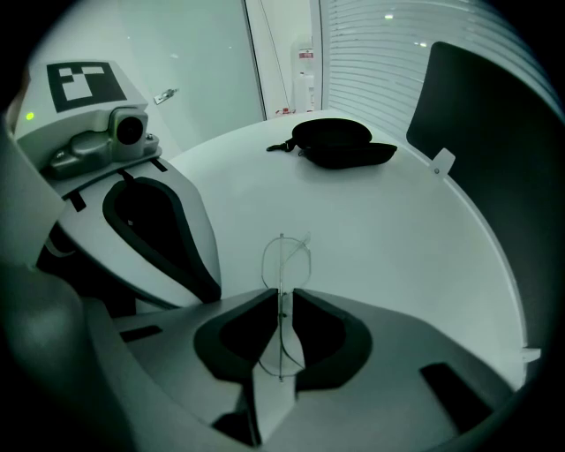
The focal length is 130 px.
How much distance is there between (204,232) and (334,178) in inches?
6.92

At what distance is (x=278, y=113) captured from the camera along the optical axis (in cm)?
117.0

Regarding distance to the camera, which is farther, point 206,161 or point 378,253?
point 206,161

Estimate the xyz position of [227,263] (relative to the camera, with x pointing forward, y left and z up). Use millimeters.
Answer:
(135, 61, -41)

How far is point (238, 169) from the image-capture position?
0.716ft

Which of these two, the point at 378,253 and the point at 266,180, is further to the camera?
the point at 266,180

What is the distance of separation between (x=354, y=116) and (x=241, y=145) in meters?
0.37

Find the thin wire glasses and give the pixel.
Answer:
[284, 266]

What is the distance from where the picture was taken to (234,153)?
0.25m

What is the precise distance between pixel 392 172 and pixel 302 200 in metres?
0.17

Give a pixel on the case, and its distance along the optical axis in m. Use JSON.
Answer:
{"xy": [340, 142], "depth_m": 0.215}

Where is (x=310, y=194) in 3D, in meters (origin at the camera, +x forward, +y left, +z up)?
(0.169, -0.034, 0.041)

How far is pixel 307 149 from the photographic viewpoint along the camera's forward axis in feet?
0.60

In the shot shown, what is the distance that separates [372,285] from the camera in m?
0.10

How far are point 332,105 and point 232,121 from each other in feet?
3.28

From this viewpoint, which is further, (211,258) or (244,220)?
(244,220)

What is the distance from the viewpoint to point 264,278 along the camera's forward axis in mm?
123

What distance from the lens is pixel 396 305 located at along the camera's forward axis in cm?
9.1

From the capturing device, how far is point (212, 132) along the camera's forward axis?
38.21 inches
